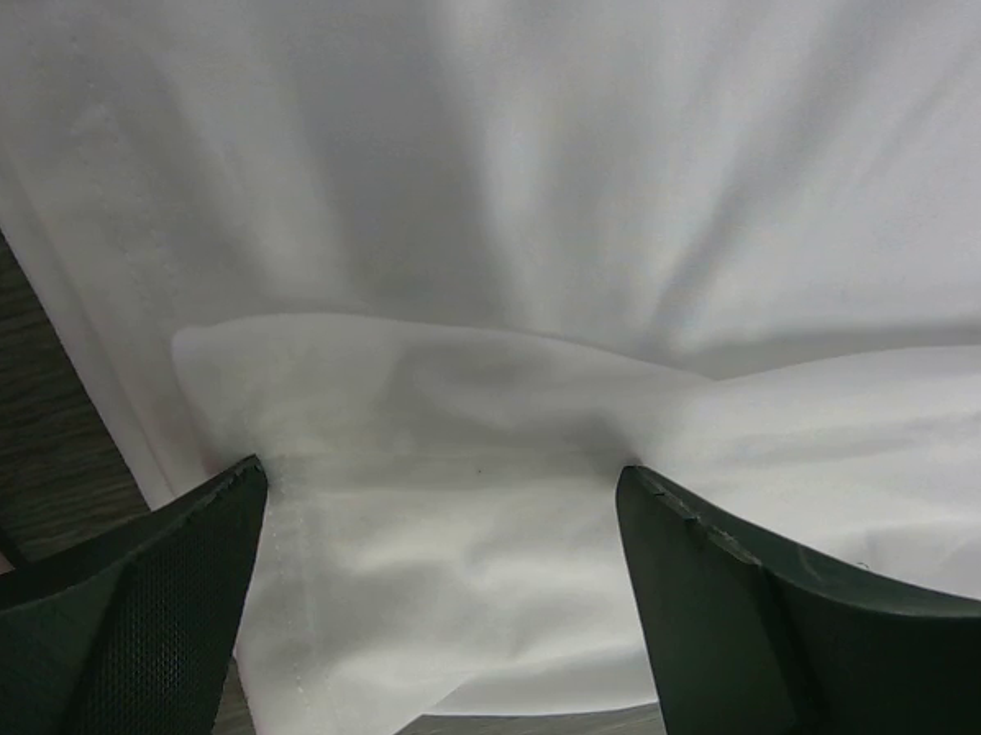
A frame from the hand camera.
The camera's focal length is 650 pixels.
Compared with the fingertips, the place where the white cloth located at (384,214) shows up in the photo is higher.
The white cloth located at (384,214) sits 6.0 centimetres from the gripper's fingertips.
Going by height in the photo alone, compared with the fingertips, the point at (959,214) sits higher.
